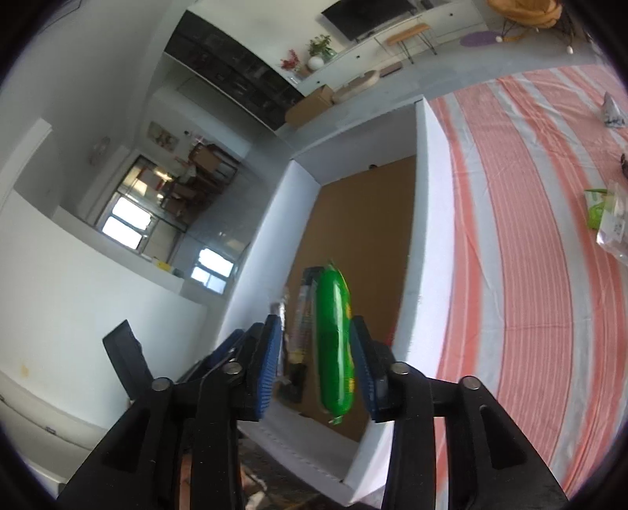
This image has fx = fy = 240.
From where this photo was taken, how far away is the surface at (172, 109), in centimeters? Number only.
315.2
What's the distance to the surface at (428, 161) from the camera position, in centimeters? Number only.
22.4
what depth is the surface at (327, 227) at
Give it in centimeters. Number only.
44.5
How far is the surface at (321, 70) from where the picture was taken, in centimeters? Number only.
217.5
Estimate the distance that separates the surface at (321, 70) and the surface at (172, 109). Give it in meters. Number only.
2.791
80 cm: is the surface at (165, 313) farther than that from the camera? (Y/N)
Y.
